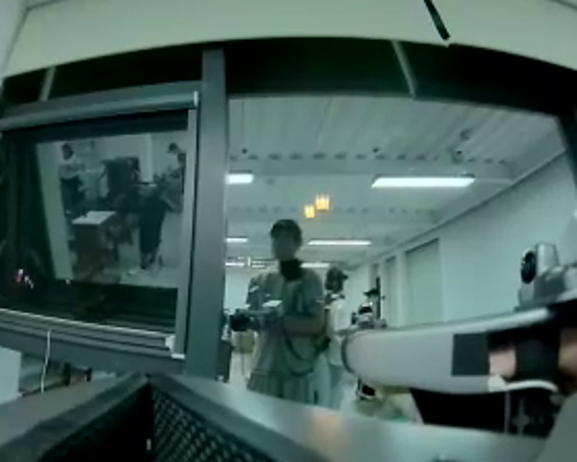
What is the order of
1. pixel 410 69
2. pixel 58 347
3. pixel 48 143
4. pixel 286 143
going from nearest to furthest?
pixel 58 347, pixel 48 143, pixel 410 69, pixel 286 143

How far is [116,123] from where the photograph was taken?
907 mm

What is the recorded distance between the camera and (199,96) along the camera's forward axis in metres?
0.913

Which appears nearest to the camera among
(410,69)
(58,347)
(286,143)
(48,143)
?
(58,347)

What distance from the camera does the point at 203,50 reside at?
0.957 m

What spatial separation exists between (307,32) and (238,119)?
188.6 cm

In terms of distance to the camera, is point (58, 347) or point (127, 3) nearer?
point (58, 347)

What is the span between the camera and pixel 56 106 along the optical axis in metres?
0.842

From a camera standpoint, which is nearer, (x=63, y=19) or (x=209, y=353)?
(x=209, y=353)

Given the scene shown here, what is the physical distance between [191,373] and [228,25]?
42.37 inches

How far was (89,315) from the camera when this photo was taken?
30.54 inches

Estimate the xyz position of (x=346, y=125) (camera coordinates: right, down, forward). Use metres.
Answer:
(0.572, -0.959, 3.025)

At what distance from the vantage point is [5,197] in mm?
825

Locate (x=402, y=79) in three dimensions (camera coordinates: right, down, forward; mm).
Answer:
(517, -616, 1348)

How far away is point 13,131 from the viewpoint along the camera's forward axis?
0.825 metres

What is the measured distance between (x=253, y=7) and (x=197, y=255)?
2.894 ft

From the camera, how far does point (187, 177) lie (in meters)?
0.852

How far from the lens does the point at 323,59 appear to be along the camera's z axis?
1.299 metres

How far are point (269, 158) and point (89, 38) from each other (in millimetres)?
2712

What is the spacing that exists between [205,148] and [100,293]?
540 mm

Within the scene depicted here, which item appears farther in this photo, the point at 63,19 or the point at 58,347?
the point at 63,19

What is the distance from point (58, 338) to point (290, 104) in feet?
8.095

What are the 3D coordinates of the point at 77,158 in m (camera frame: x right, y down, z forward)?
(-0.692, -0.257, 0.872)
